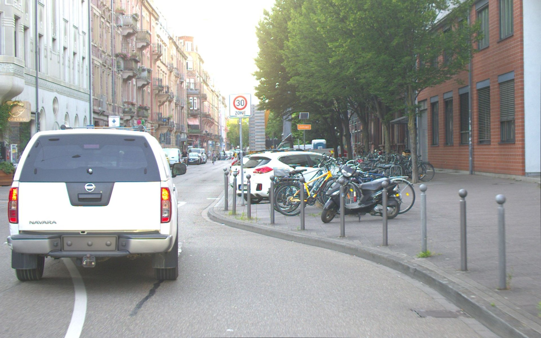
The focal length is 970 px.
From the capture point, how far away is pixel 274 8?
198 ft

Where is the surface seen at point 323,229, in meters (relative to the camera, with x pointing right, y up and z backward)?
(0.99, -1.15, -17.31)

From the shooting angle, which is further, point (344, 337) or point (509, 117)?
point (509, 117)

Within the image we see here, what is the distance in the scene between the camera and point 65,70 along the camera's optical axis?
2080 inches

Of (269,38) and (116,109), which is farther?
(116,109)

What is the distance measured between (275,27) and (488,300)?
51.1 m

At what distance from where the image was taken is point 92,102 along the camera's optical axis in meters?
60.8

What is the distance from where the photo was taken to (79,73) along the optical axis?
56.7 m

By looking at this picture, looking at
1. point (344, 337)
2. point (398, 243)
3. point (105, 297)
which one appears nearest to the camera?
point (344, 337)

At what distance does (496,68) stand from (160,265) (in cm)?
2939

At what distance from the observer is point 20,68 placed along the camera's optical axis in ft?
133

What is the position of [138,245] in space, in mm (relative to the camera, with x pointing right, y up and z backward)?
(-1342, -816, -9926)

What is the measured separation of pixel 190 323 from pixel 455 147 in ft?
128

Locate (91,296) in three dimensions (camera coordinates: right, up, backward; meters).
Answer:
(-1.88, -1.38, -10.30)

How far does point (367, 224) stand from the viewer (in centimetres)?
1791

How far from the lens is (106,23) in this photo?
6597cm

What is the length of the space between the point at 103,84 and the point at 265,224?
47.0 meters

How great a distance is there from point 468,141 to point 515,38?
9391 mm

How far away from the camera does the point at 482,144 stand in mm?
40237

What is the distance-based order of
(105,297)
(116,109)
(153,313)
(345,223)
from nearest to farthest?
(153,313), (105,297), (345,223), (116,109)

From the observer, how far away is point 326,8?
40681mm

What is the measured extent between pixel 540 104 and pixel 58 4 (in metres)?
28.2

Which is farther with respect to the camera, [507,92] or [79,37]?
[79,37]
